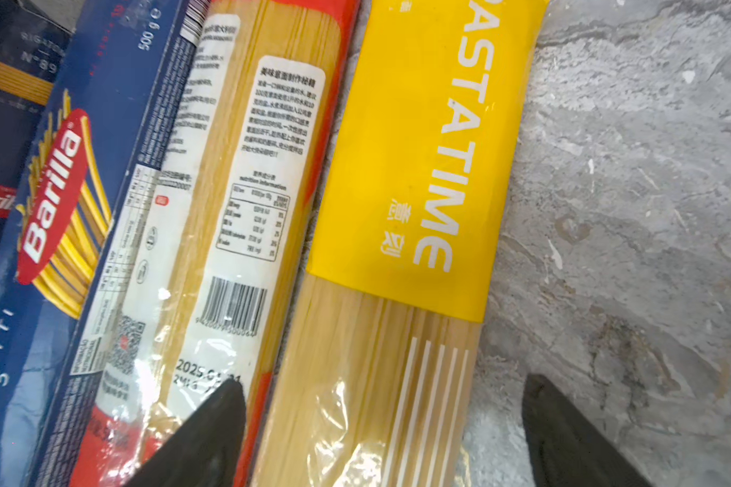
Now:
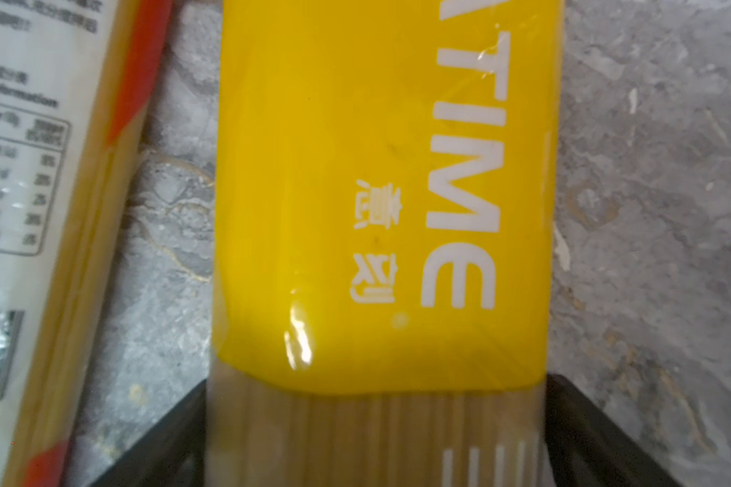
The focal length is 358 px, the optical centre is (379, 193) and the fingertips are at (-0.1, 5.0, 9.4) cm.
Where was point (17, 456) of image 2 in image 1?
[258, 369]
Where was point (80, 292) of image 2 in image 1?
[286, 285]
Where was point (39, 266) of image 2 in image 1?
[274, 267]
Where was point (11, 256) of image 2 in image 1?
[264, 261]
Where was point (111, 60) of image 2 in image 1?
[306, 166]
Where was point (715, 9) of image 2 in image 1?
[636, 111]
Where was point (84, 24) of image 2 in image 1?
[297, 151]
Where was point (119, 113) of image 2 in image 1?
[308, 191]
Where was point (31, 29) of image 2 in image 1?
[277, 155]
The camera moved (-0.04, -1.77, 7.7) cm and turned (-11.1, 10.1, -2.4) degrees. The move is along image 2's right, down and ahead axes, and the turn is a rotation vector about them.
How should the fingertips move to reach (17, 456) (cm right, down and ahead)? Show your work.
Same point in image 1: (258, 369)
Lens distortion: small
Without the rotation = (258, 369) rotated by (11.1, -10.1, 2.4) degrees = (188, 293)
Shift in x = 188 - 17 = 171 px
Pixels from centre = 188 - 379 = -191 px
Depth = (focal length * move right - pixels from centre * move ahead) / shift = (358 * (-0.04) - (-191) * 7.7) / 171 = (-14.32 - (-1470.7)) / 171 = 1456.38 / 171 = 8.5 cm
Right of the camera ≈ -8.7 cm
Down from the camera ≈ 5.9 cm
Offset = (right, down, depth) - fingertips = (-8.7, 5.9, 8.5) - (-0.1, 5.0, 9.4) = (-8.6, 0.9, -0.9) cm
Between the fingers? no
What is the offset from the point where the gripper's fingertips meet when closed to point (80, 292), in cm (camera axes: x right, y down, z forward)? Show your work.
Same point in image 1: (286, 285)
Lens distortion: small
Without the rotation = (286, 285) rotated by (11.1, -10.1, 2.4) degrees = (216, 212)
Shift in x = 216 - 80 = 136 px
Pixels from centre = 216 - 379 = -163 px
Depth = (focal length * move right - pixels from centre * move ahead) / shift = (358 * (-0.04) - (-163) * 7.7) / 136 = (-14.32 - (-1255.1)) / 136 = 1240.78 / 136 = 9.1 cm
Right of the camera = (x - centre x) * depth / focal length = (80 - 379) * 9.1 / 358 = -7.6 cm
Down from the camera = (y - centre y) * depth / focal length = (292 - 193) * 9.1 / 358 = 2.5 cm
Offset = (right, down, depth) - fingertips = (-7.6, 2.5, 9.1) - (-0.1, 5.0, 9.4) = (-7.5, -2.5, -0.3) cm
Between the fingers? no
